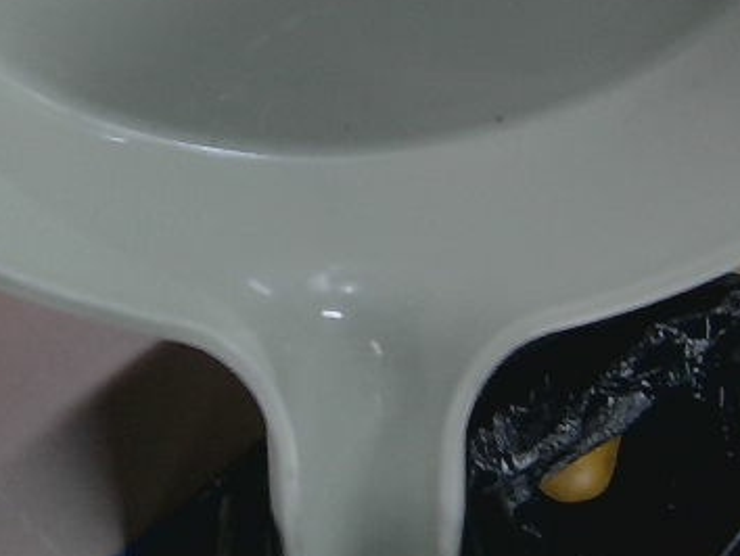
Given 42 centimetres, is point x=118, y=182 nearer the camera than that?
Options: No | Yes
Yes
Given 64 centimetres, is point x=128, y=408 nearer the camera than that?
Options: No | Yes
Yes
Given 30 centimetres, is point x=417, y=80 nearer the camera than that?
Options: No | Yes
Yes
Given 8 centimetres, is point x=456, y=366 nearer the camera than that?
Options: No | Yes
No
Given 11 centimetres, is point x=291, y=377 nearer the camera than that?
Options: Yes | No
No
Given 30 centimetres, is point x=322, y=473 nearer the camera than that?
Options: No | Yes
Yes
